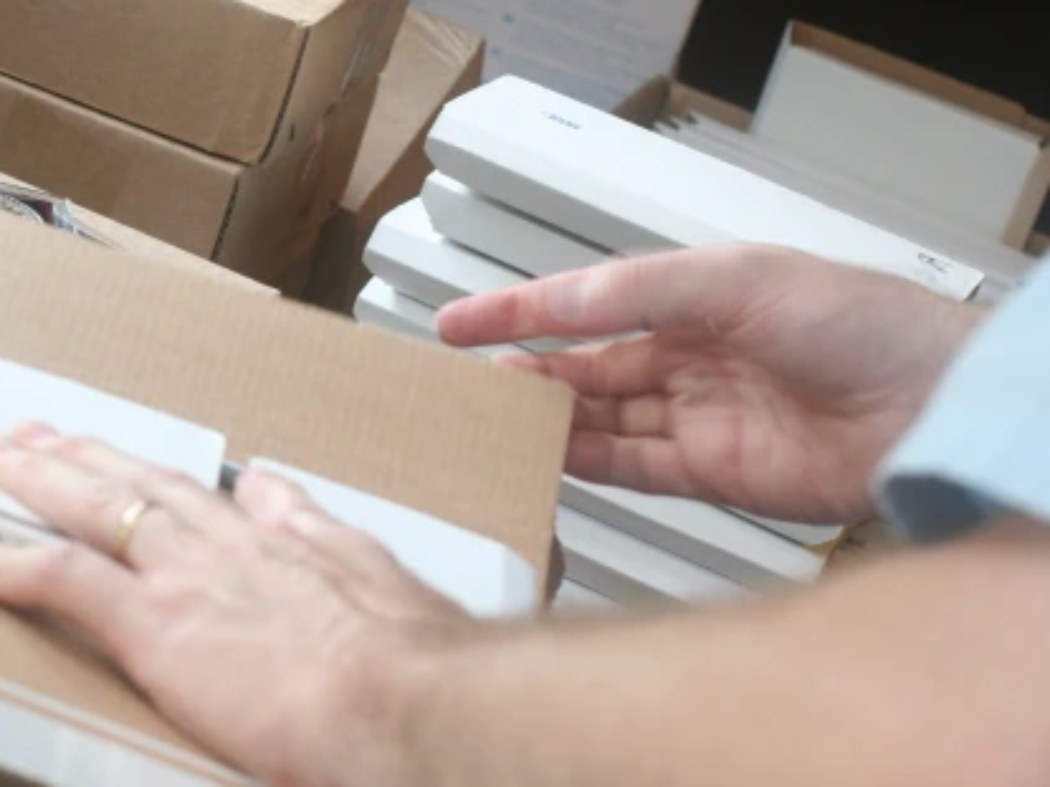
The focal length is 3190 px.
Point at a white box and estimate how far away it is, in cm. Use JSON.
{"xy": [651, 185], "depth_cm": 87.5}
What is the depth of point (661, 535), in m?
0.860
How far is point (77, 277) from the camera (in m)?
0.692
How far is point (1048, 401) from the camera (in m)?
0.519
